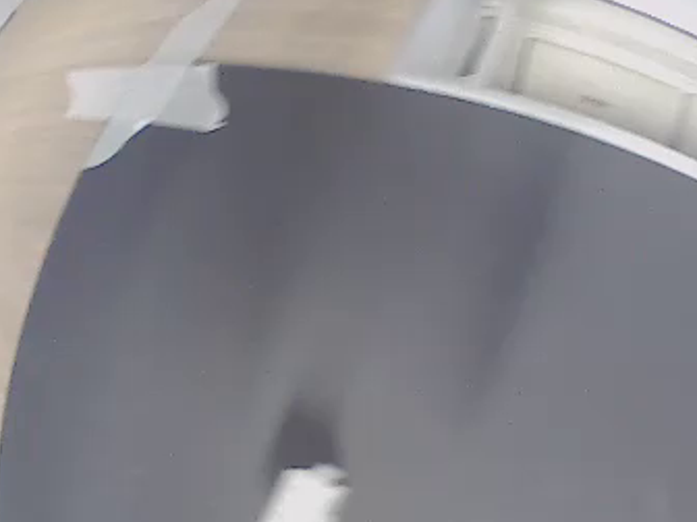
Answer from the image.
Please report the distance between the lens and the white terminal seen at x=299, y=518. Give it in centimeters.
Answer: It's roughly 13 centimeters from the lens.
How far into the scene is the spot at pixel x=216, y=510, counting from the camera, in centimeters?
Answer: 16 centimeters.
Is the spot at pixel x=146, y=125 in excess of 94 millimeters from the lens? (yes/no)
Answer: yes
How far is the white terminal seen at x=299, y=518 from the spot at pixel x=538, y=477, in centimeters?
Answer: Around 6 centimeters.
